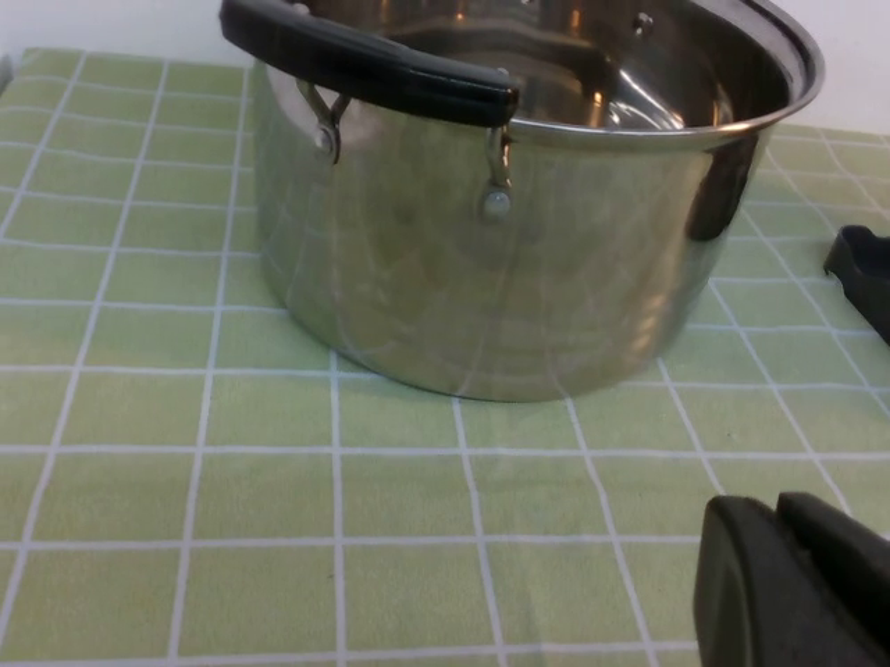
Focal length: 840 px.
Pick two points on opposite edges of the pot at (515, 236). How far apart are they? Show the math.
True size ~ 18.8 cm
Opposite edges: (256, 200), (740, 200)
Apparent size = 740 - 256 = 484 px
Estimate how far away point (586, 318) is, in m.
0.316
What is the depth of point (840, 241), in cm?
45.9
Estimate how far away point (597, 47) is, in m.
0.446
